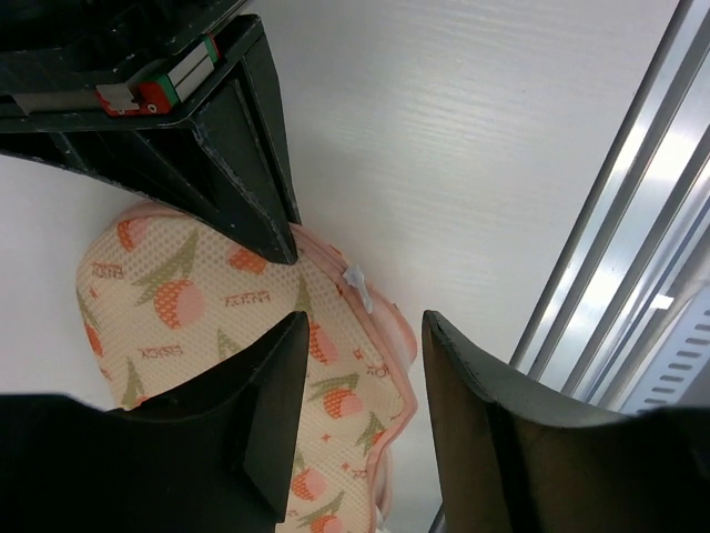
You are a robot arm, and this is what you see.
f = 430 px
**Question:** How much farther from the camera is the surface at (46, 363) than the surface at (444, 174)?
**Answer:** 4.7 cm

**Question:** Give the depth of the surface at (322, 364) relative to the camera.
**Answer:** 21.2 cm

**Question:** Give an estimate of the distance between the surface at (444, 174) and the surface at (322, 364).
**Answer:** 11.5 cm

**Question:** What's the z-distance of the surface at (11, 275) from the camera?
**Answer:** 24.3 cm

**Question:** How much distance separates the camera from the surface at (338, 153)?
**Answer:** 21.9 cm

